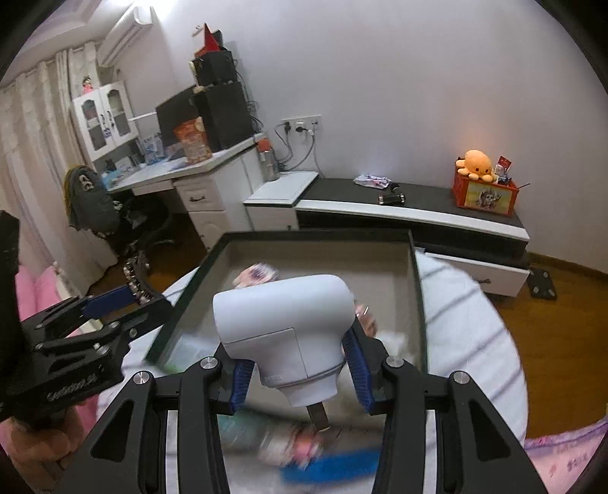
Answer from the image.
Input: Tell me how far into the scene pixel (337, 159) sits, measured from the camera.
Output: I'd say 124.5cm.
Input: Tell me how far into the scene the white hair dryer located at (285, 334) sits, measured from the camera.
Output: I'd say 7.9cm.
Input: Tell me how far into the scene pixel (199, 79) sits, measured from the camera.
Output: I'd say 86.8cm.
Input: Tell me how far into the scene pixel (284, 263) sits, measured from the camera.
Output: I'd say 35.5cm.
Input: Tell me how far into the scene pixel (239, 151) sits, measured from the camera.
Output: I'd say 116.8cm.
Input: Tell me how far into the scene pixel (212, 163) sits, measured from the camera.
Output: I'd say 98.0cm.
